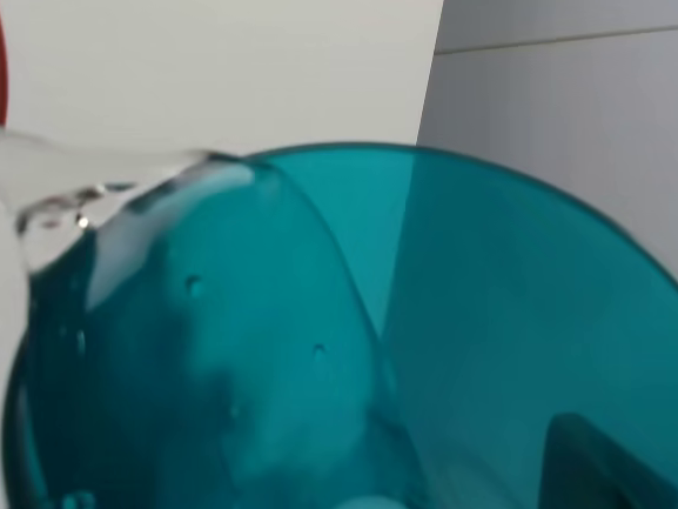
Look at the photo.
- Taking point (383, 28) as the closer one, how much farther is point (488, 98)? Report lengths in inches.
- Close to 7.6 inches.
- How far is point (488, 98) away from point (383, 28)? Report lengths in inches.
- The distance is about 8.5 inches.
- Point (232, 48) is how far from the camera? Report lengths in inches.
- Somewhere near 11.6 inches.
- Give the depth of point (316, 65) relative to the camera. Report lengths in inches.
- Looks like 13.7 inches.
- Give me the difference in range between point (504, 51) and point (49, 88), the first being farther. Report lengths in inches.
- About 14.7 inches further away.
